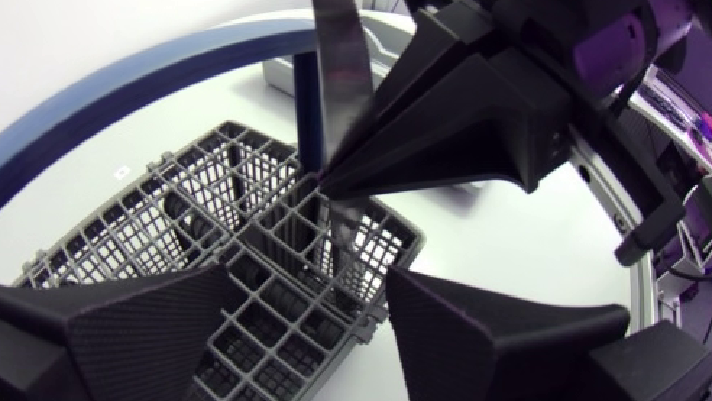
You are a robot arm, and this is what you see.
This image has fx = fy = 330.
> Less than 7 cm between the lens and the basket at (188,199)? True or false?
False.
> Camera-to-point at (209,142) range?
18.6 cm.
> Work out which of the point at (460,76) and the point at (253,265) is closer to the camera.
The point at (460,76).
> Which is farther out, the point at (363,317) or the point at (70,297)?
The point at (363,317).
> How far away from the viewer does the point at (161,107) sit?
38.9 cm.
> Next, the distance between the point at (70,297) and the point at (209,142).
15.8 cm.
